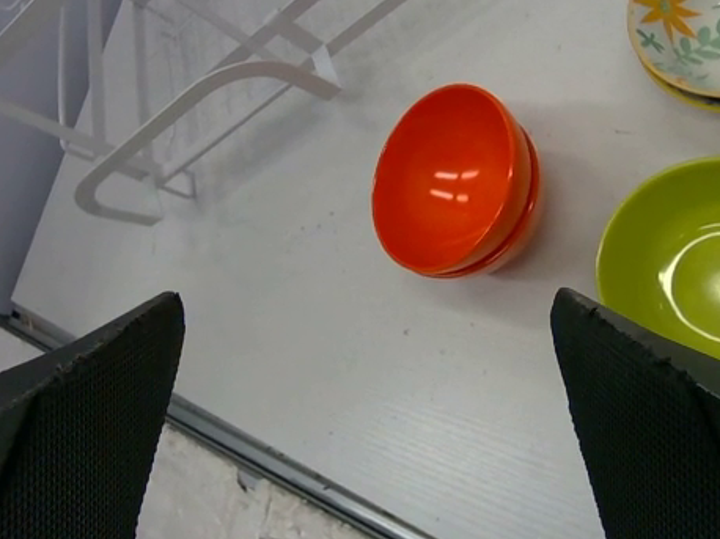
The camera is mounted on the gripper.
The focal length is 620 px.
1. Sideways distance, fingertips to the metal strip at <315, 492> in cm?
4.0 cm left, roughly.
2. How far ahead along the tool axis is the metal strip at <315, 492> from the TCP in cm?
About 4.3 cm, forward only.
